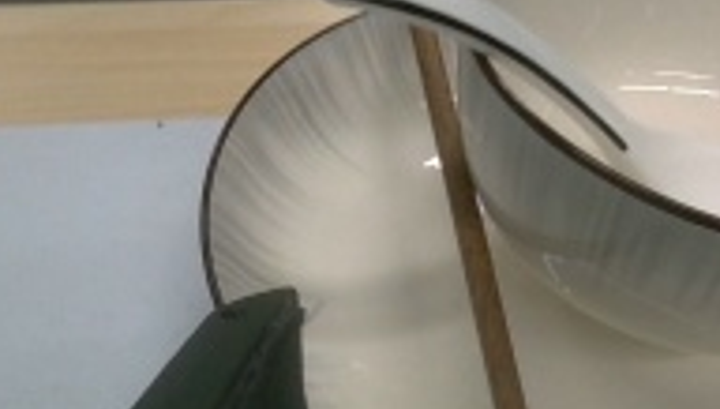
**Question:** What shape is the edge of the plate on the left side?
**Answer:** It is curved, like part of a circle.

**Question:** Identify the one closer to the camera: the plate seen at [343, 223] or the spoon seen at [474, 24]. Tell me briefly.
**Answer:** The spoon, by the look of it.

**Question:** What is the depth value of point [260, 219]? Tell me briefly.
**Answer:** 7.6 in, roughly.

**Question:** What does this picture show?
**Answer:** A close view of pale, dark-rimmed dishes with a brown stick lying across the plate, a bowl on the right, and a dark gripper finger at the lower left.

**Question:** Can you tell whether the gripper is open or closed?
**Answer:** No, only one dark finger is clearly in view, so it isn't possible to tell.

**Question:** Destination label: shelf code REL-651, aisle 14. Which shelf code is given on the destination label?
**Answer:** The shelf code is REL-651.

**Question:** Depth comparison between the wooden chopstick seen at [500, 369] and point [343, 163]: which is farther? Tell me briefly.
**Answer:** Point [343, 163] is farther.

